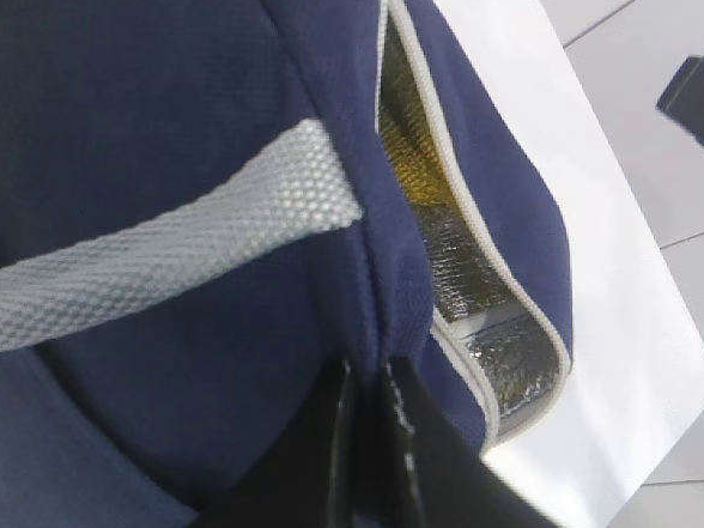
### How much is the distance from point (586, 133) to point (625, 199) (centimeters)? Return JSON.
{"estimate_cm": 9.5}

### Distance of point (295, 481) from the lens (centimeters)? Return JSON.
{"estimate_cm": 8.1}

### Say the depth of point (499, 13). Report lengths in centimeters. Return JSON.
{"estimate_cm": 66.9}

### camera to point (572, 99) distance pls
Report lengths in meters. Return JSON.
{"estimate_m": 0.718}

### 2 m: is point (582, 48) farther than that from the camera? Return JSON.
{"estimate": false}

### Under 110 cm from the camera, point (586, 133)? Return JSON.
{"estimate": true}

